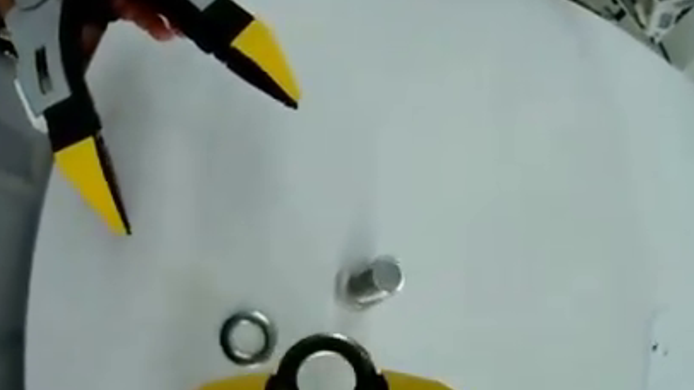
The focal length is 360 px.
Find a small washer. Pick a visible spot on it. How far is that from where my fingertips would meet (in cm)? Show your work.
Where the fingertips would meet: pixel (324, 382), depth: about 12.5 cm
Small washer: pixel (243, 319), depth: about 21.9 cm
Ahead = object depth - fingertip depth = 21.9 - 12.5 = 9.4 cm
Right of the fingertips: about -4.8 cm
Down from the fingertips: about 0.3 cm
Distance = sqrt(ahead^2 + right^2 + down^2) = sqrt(9.4^2 + (-4.8)^2 + 0.3^2) = 10.6 cm
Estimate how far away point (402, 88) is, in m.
0.279
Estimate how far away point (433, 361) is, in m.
0.224
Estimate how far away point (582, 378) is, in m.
0.228
